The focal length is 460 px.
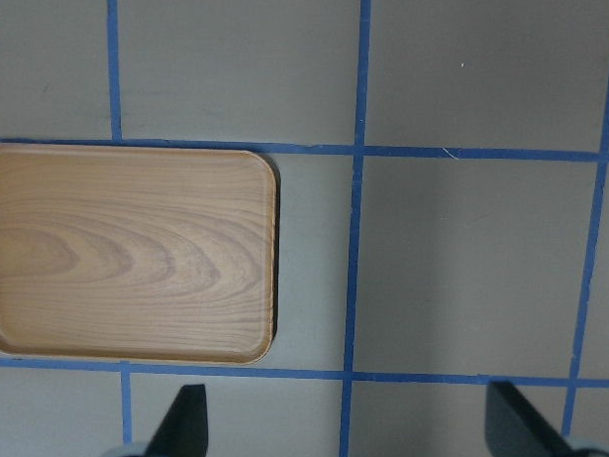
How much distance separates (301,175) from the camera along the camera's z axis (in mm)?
463

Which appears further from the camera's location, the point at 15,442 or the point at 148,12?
the point at 15,442

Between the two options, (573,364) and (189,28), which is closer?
(189,28)

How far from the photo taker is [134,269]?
19.01 inches

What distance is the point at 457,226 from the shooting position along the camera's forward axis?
1.529 ft

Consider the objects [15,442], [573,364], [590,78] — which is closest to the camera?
[590,78]

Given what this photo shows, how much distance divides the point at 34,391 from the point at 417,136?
0.497 m

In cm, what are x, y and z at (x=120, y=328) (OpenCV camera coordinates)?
(-19.8, 10.8, 49.4)

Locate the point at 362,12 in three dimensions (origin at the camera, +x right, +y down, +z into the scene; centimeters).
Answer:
(5.6, -20.6, 43.5)

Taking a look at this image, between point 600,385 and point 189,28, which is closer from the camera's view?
point 189,28

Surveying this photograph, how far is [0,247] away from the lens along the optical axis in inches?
19.01

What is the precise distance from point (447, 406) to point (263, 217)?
0.287 m

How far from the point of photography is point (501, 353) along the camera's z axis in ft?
1.597

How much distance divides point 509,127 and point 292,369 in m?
0.335

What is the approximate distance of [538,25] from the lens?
0.432 m

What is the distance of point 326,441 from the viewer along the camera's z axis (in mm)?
510

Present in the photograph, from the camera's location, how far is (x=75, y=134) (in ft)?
1.519

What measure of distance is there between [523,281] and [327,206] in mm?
218

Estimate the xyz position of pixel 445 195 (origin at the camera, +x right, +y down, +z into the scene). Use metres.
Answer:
(0.142, -0.033, 0.461)

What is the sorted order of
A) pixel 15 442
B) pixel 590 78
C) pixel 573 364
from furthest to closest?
pixel 15 442
pixel 573 364
pixel 590 78

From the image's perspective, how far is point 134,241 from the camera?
47.8 cm

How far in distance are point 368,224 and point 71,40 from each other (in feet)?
1.131

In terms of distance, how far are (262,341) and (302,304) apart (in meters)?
0.059
